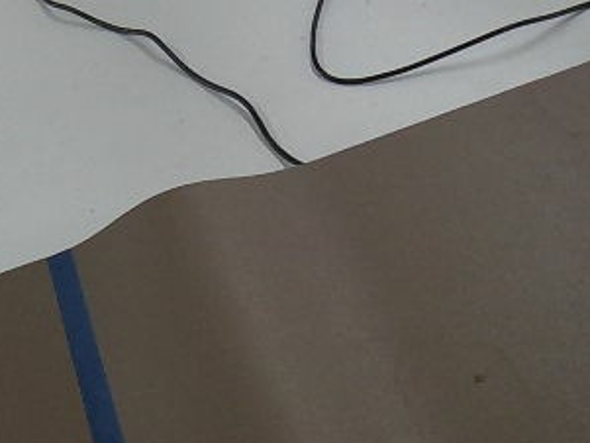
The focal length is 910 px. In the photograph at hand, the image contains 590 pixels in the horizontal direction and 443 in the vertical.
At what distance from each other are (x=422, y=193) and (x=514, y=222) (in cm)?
3.7

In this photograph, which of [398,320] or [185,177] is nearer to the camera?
[398,320]

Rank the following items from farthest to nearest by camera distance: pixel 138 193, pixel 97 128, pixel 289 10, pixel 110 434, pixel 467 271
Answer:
1. pixel 289 10
2. pixel 97 128
3. pixel 138 193
4. pixel 467 271
5. pixel 110 434

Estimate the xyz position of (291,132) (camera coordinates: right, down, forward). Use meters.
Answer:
(-0.002, -0.052, 0.535)

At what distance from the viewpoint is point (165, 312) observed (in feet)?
1.072

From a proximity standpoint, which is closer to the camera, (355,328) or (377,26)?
(355,328)

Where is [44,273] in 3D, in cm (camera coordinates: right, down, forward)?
(-9.6, 2.0, 34.7)

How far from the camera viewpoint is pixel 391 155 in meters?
0.363

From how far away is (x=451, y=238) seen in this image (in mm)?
333

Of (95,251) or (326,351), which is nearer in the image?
(326,351)

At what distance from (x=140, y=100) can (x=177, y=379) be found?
0.298 m

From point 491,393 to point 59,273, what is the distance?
0.166 m

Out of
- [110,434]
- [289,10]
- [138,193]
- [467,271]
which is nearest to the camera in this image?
[110,434]

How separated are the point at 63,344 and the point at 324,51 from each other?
31.1 centimetres

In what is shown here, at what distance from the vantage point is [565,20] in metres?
0.569

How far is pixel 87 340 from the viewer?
32.4 centimetres

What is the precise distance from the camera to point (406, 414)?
288 mm

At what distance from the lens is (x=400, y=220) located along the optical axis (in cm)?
34.1

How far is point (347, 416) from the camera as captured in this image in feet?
0.952

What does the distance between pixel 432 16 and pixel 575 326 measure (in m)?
0.329

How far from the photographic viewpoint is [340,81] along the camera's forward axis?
0.557m

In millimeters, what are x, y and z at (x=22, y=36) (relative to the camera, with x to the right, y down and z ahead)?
(-185, -126, 630)

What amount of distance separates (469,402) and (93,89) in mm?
376
